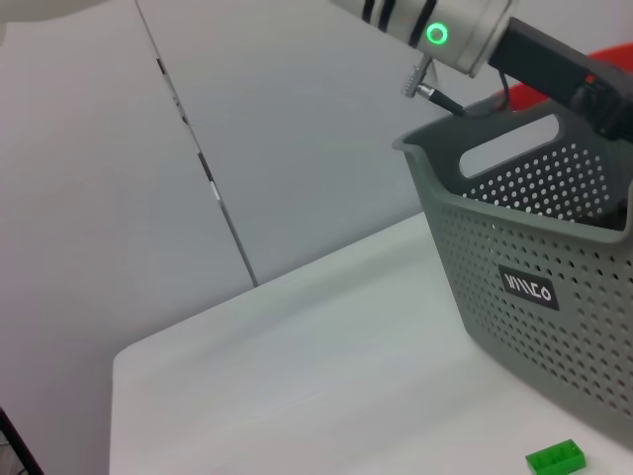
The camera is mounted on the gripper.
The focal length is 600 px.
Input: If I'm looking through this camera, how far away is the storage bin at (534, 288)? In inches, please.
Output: Maybe 15.3 inches.
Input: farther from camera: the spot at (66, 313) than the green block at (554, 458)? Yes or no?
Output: yes
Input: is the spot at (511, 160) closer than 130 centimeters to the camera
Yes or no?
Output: yes
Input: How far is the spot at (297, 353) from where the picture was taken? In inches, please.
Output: I'd estimate 25.8 inches.
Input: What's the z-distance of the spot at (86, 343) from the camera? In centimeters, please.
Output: Somewhere near 87.3 centimeters.
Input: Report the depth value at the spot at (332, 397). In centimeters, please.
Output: Somewhere near 55.2 centimeters.
